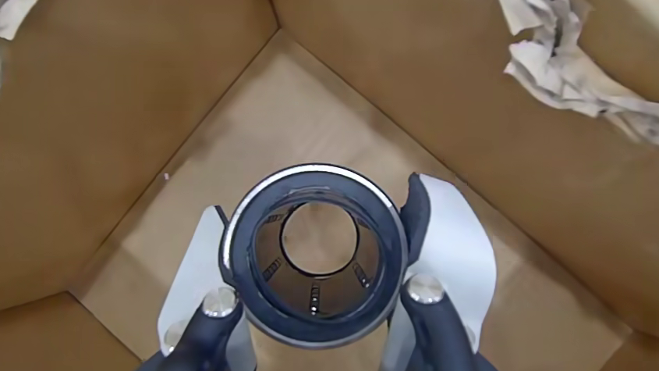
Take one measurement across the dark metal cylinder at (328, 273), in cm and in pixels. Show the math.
Actual span ≈ 4.7 cm
Opposite edges: (267, 176), (367, 333)
Span in pixels = √((367 - 267)² + (333 - 176)²) = 186 px
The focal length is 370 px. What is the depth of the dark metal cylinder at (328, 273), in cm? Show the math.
Depth = focal length · actual span / span in pixels = 370 · 4.7 / 186 = 9.3 cm
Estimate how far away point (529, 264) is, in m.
0.219
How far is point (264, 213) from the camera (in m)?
0.100
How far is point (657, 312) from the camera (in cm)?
16.8
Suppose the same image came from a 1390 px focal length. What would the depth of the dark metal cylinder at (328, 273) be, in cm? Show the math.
Depth = focal length · actual span / span in pixels = 1390 · 4.7 / 186 = 35.1 cm
